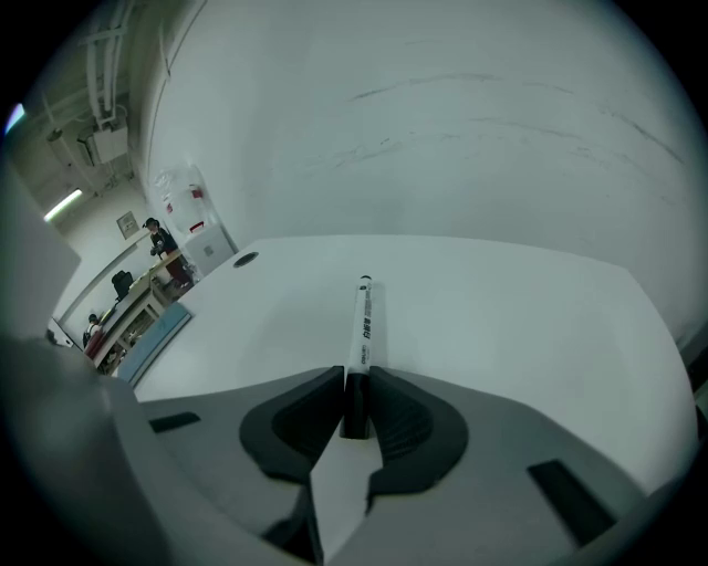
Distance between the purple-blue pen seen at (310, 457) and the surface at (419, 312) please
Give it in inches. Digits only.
No purple-blue pen visible.
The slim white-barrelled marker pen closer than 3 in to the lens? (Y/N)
N.
